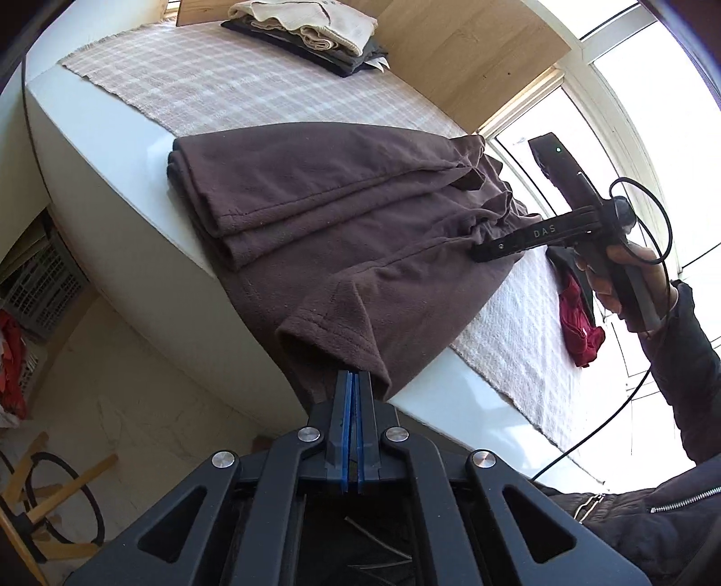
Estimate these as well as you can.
Q1. what is distance of the checked cloth at x=216, y=85 to the camera
A1. 0.194 m.

Q2. distance between the point at x=204, y=452 and the checked cloth at x=216, y=85?
A2. 0.917 m.

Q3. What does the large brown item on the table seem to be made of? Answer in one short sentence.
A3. It seems to be made of soft fabric.

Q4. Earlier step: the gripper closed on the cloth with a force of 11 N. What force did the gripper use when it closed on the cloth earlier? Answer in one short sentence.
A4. The gripper used a force of 11 N.

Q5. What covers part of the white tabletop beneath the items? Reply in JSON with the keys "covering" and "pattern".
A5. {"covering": "cloth", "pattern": "checked"}

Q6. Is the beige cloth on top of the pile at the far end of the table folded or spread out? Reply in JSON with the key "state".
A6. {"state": "folded"}

